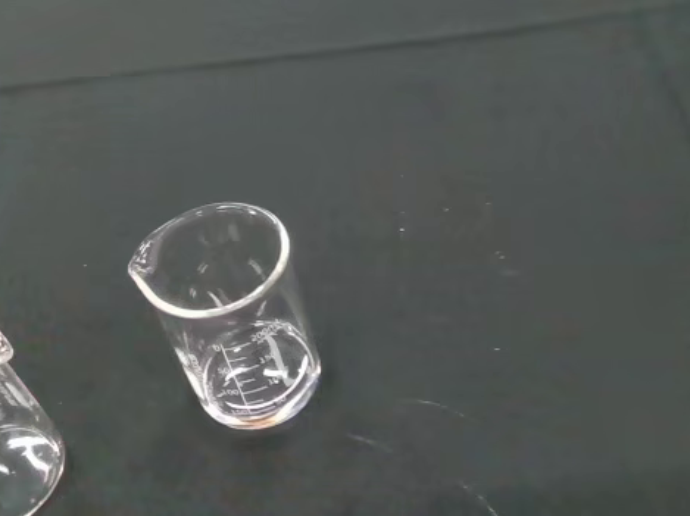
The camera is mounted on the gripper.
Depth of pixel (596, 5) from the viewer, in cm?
Somewhere near 65.2 cm.

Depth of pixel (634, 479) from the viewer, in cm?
Somewhere near 40.3 cm.

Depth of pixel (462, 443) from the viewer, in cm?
Somewhere near 42.7 cm.

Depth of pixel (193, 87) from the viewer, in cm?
Somewhere near 64.5 cm.

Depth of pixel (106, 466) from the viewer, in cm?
Somewhere near 44.7 cm.

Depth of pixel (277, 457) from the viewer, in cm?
Somewhere near 43.7 cm.

